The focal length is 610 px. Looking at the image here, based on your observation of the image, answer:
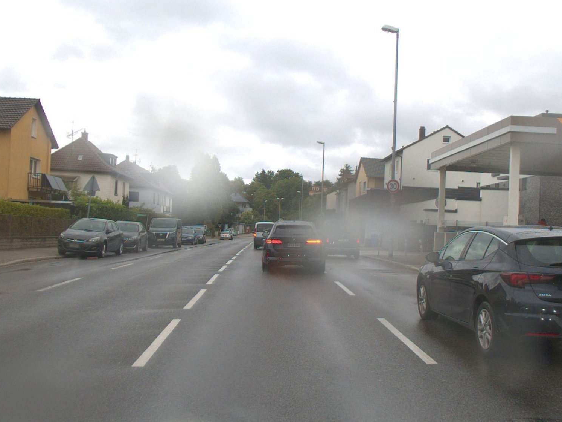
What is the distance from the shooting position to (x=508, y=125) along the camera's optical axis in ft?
73.3

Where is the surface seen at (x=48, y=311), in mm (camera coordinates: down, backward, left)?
(1539, -9779, 3740)

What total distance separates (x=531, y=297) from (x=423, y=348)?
5.19 ft

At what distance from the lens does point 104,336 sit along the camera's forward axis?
304 inches

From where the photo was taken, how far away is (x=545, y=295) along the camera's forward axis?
6005 mm

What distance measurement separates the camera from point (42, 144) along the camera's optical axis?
4572cm

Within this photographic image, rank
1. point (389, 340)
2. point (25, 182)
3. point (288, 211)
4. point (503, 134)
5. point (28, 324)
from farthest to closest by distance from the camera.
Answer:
point (25, 182) → point (503, 134) → point (288, 211) → point (28, 324) → point (389, 340)

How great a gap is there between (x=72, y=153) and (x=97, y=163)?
10.2 ft

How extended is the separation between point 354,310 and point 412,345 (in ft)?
9.55

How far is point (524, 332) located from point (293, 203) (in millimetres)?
11428

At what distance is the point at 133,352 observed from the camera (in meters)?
6.94

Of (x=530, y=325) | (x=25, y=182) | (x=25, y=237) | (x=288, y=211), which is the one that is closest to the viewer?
(x=530, y=325)

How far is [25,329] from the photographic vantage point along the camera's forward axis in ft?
27.0

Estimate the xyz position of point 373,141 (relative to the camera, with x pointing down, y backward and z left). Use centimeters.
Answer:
(-309, -2831, -433)

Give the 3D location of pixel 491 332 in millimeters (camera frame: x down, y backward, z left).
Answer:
(1305, -6859, -2382)

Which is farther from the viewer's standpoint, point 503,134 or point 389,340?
point 503,134

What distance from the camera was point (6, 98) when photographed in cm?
4342

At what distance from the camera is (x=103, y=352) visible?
269 inches

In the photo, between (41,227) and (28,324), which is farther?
(41,227)

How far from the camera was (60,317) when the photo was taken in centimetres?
912

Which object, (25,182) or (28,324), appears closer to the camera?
(28,324)

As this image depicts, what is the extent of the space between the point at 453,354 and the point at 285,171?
1063 centimetres

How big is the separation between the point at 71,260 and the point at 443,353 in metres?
17.3
